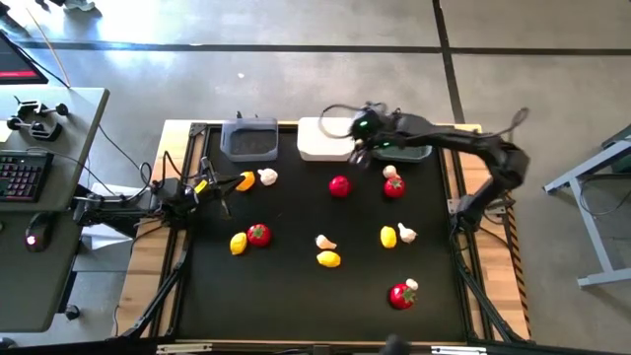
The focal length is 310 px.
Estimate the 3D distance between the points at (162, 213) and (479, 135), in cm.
81.7
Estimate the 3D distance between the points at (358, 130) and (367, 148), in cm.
6.9
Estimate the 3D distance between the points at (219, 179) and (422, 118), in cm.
56.0
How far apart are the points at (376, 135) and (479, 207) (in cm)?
35.1
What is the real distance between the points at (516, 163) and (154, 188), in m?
0.858
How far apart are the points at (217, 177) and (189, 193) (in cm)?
8.5
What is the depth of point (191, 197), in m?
0.860
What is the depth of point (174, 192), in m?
0.786
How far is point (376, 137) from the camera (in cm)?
86.6
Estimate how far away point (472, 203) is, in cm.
87.3
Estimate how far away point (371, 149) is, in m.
0.939
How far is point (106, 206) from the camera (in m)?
0.861
